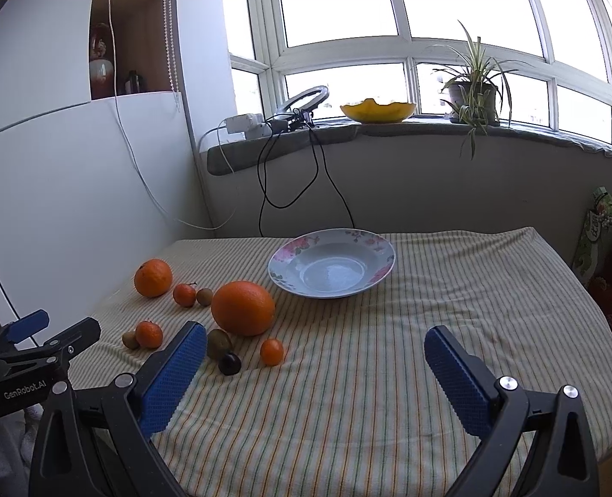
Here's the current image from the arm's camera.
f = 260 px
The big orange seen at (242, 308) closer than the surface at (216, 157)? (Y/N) Y
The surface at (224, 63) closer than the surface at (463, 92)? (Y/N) N
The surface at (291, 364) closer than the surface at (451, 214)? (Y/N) Y
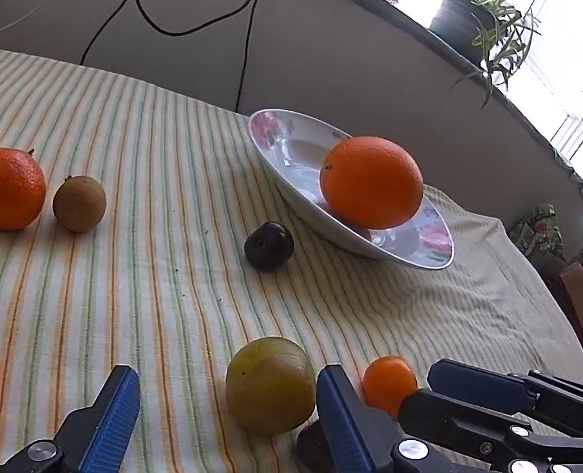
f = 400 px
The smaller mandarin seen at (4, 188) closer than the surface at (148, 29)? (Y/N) Y
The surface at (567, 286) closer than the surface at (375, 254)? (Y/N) N
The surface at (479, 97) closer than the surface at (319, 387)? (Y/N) N
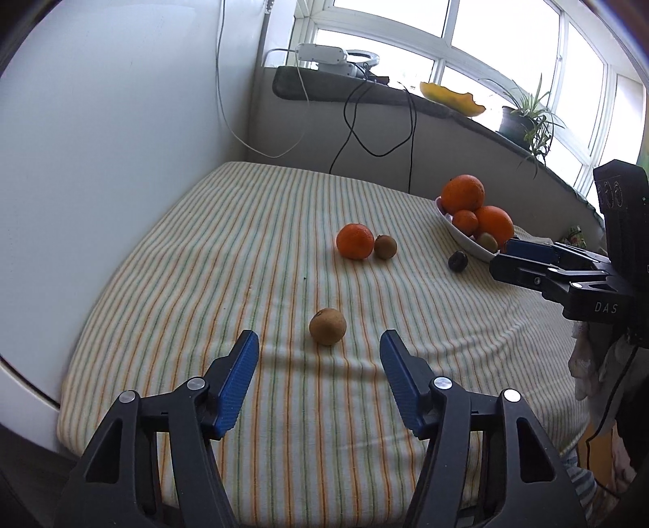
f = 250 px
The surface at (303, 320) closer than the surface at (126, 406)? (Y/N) N
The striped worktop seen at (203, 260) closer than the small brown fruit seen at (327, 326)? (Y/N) N
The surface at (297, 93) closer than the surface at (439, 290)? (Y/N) N
